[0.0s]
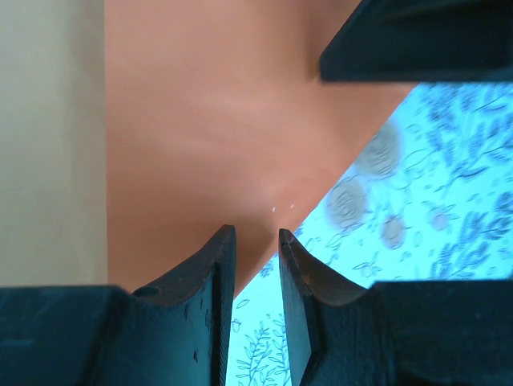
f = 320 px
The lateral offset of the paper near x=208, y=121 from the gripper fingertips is 2.4 cm to the left.
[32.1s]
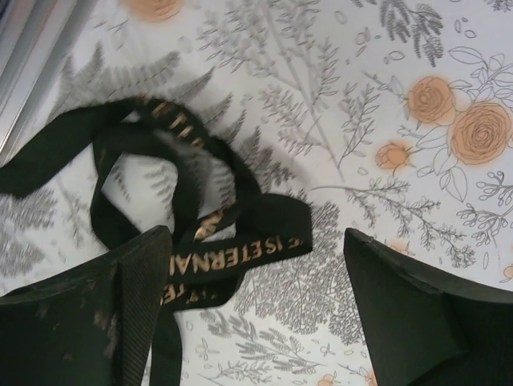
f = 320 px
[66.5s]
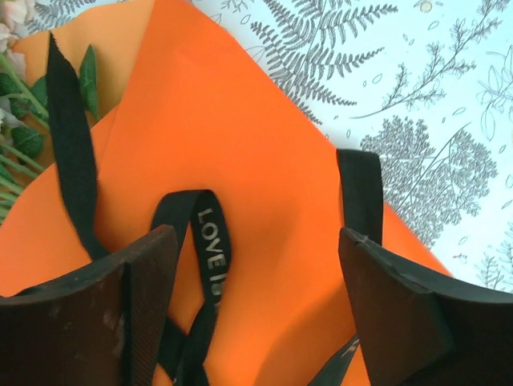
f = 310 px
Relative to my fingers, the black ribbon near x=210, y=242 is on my left.
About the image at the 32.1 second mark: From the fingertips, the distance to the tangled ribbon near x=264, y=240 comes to 5.9 cm.
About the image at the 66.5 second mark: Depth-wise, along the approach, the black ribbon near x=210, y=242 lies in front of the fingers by 2.3 cm.
